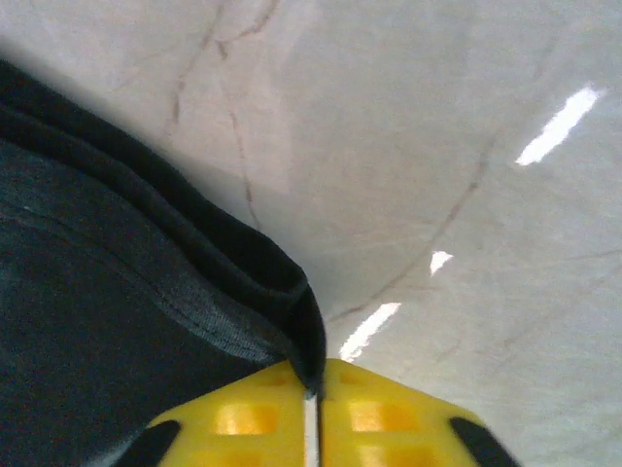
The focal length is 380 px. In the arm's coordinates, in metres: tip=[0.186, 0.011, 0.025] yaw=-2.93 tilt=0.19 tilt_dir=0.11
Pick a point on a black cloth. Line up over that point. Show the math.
Black cloth: at (143, 299)
Spot straight below the gripper: (324, 330)
Offset right in the picture: about -0.050 m
Offset up in the picture: about 0.011 m
Picture right, in the arm's axes = (cos(yaw), sin(yaw)) = (cos(-2.93), sin(-2.93)) = (-0.978, -0.210)
Picture up, in the arm's axes = (-sin(yaw), cos(yaw)) = (0.210, -0.978)
Move = offset right * picture right + offset up * picture up = -0.050 * (-0.978, -0.210) + 0.011 * (0.210, -0.978) = (0.051, 0.000) m
New position = tip + move = (0.186, 0.011) + (0.051, 0.000) = (0.237, 0.011) m
Distance to move = sqrt(0.051^2 + 0.000^2) = 0.051 m
Lined up to begin with (within 0.02 m)? 0.051 >= 0.02, so no
